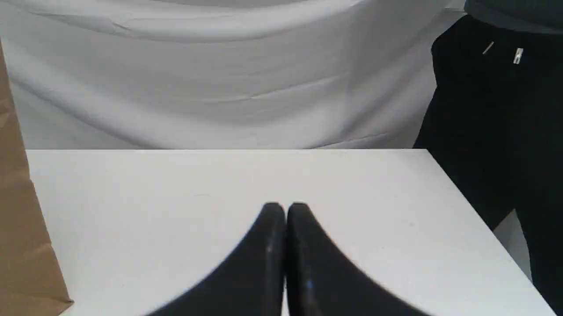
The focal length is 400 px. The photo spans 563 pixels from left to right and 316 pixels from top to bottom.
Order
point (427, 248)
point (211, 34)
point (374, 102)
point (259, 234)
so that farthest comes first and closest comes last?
point (374, 102) → point (211, 34) → point (427, 248) → point (259, 234)

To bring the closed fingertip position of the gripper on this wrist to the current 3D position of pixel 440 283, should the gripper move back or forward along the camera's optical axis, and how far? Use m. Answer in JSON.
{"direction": "forward", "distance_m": 0.300}

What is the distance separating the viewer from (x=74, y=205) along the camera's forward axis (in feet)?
1.767

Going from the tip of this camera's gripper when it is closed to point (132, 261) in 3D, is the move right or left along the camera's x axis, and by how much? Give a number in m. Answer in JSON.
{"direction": "left", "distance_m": 0.168}

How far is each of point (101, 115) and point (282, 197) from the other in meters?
0.982

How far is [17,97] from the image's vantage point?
1307 mm

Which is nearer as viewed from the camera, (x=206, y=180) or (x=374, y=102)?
(x=206, y=180)

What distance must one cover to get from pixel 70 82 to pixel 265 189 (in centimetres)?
97.8

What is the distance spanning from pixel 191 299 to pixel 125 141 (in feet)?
4.679

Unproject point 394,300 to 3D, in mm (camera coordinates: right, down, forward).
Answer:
(18, 28, 68)

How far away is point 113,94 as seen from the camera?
51.16 inches

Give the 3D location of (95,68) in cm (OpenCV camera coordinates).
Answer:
(-58.9, -20.7, 124.8)

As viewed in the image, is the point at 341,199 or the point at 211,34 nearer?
the point at 341,199

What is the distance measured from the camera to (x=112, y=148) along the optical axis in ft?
4.589

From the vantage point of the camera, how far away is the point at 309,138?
4.756ft

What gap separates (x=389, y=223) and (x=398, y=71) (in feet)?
3.150

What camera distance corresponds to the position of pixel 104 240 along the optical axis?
474 mm

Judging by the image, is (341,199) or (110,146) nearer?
(341,199)

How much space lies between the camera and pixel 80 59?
1232 millimetres

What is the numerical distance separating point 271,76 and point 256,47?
113 mm

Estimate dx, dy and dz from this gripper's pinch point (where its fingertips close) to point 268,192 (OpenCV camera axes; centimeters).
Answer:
(-2.5, 5.4, 45.5)

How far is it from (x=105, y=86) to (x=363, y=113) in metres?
0.872

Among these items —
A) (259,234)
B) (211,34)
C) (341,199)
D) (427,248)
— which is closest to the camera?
(259,234)

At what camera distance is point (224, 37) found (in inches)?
47.17

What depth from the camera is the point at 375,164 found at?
65.8cm

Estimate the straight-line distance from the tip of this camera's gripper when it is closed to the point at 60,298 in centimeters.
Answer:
36.0

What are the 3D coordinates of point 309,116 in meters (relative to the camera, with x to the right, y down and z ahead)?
(0.086, -0.065, 1.410)
